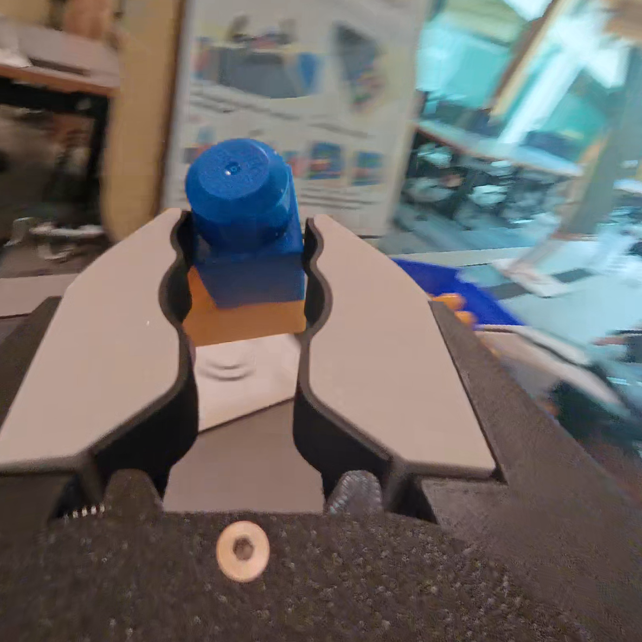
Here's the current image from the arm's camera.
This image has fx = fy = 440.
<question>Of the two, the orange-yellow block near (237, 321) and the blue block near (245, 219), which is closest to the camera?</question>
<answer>blue block</answer>
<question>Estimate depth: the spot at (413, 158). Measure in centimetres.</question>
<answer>351.5</answer>
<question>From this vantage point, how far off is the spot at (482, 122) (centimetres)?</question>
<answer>460.7</answer>
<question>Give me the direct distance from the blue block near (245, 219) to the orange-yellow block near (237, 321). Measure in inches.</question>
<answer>2.6</answer>
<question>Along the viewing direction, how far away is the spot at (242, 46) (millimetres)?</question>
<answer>298</answer>
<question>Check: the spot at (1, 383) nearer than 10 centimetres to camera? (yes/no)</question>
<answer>yes</answer>
